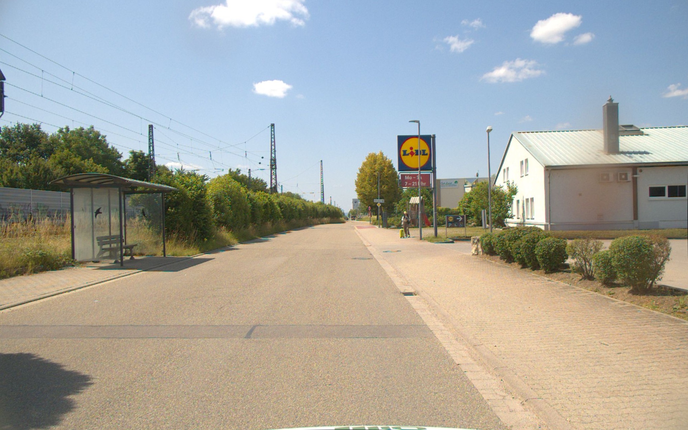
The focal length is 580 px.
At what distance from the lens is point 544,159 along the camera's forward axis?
37518mm

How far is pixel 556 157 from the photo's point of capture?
125ft

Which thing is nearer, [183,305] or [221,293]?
[183,305]

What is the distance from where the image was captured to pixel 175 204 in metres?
23.5

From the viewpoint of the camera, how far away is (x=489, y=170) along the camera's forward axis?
33.9 m

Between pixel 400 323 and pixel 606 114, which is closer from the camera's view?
pixel 400 323

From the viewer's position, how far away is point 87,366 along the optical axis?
619 cm

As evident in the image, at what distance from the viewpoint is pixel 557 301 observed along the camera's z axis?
9.99 m

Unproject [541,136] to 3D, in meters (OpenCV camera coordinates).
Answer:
(14.87, -5.55, 44.71)

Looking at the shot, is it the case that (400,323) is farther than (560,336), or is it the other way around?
(400,323)

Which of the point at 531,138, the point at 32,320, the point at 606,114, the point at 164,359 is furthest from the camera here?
the point at 531,138

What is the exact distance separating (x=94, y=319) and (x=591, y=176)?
1309 inches

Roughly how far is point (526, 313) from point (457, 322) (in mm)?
1271

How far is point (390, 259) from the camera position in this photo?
2171 cm

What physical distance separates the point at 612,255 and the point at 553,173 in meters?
26.7

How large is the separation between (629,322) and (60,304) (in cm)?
953

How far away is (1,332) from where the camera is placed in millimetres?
8003

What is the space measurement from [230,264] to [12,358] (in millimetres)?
13286

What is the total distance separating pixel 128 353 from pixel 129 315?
2747mm

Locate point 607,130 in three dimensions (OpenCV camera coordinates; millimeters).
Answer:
(16832, -5023, 37831)

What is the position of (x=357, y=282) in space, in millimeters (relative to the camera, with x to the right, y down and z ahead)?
(194, 1663, 14193)

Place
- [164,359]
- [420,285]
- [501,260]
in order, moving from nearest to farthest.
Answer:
[164,359], [420,285], [501,260]

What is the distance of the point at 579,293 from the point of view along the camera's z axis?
10734mm
